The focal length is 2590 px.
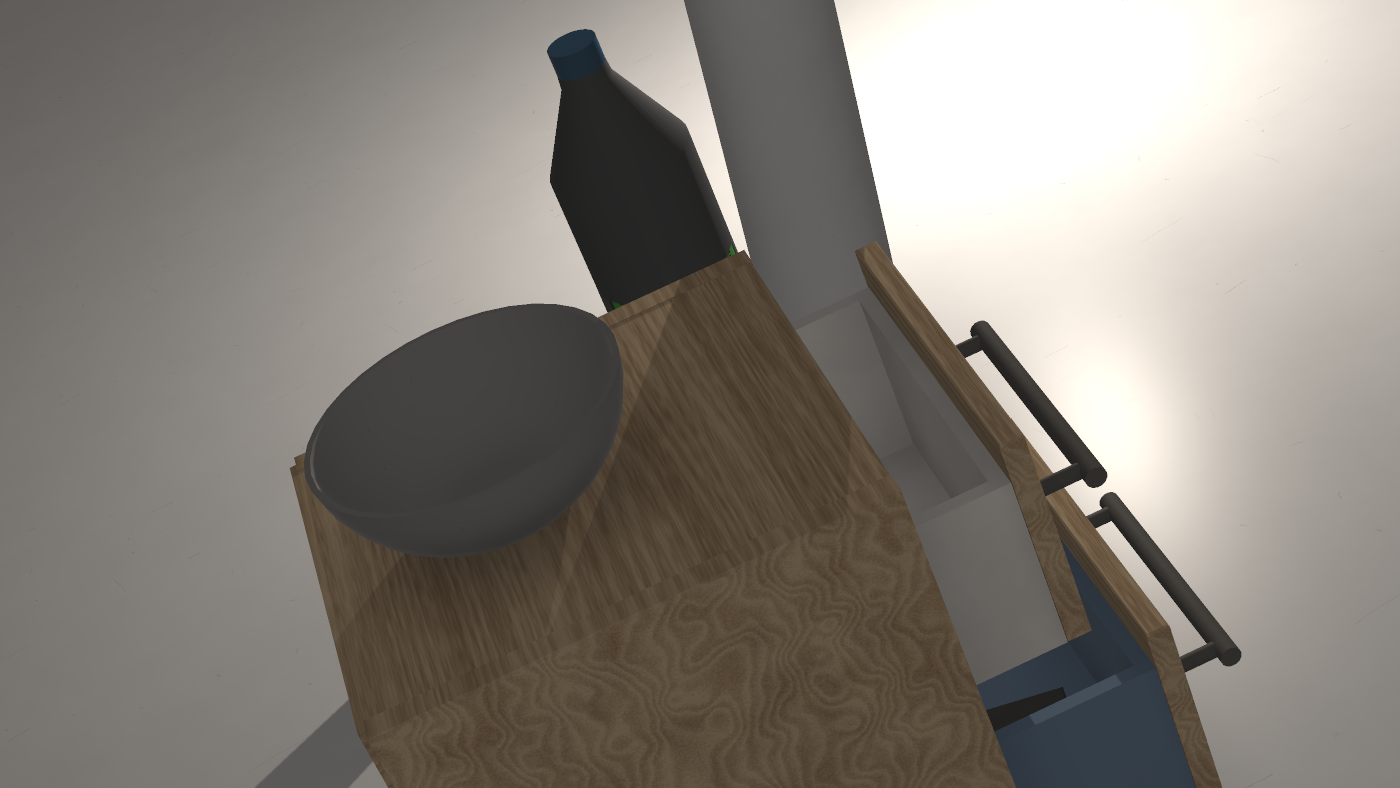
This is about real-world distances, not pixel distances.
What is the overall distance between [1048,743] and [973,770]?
0.051 metres

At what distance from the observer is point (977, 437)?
1172 mm

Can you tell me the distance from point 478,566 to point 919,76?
0.927 m

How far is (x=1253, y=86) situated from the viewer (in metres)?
1.808

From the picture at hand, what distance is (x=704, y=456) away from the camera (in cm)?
116.8

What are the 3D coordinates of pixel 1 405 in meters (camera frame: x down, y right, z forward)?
(0.009, -0.560, 2.075)

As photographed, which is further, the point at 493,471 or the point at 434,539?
the point at 493,471

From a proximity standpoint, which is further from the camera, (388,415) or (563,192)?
(563,192)

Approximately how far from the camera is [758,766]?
45.17 inches

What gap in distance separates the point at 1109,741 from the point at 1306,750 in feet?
0.414

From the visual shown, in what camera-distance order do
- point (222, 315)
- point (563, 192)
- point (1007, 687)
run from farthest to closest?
point (222, 315) > point (563, 192) > point (1007, 687)

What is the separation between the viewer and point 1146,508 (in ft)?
4.857

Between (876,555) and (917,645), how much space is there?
0.054 metres

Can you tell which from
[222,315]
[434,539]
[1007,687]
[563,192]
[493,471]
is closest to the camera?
[434,539]

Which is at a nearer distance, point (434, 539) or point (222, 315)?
point (434, 539)

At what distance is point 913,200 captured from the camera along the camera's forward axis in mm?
1843

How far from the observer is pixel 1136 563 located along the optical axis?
1445 millimetres

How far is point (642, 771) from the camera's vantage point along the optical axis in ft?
3.713

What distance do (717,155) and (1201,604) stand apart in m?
0.806

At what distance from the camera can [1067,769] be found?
1225 millimetres

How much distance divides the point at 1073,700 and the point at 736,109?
1.148 feet

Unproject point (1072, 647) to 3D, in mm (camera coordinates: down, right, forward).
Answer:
(135, 199, 1382)

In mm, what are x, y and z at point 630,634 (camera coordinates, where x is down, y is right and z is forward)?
(102, -29, 1095)
